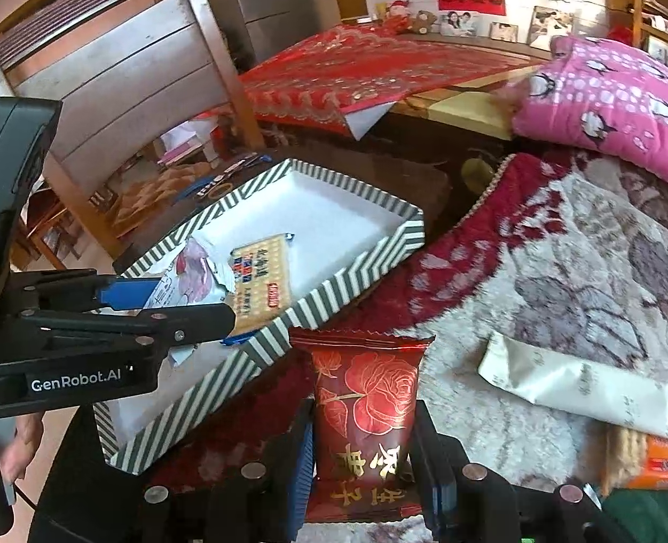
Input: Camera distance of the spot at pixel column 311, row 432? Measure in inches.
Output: Estimated at 3.7 inches.
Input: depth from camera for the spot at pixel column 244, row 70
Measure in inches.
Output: It's 84.5 inches away.
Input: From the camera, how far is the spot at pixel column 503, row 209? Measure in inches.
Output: It's 13.3 inches away.
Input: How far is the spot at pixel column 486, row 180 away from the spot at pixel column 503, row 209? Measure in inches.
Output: Somewhere around 9.4 inches.
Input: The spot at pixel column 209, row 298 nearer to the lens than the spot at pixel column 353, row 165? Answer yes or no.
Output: Yes
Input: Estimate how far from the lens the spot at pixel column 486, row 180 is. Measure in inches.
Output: Looks like 21.3 inches.
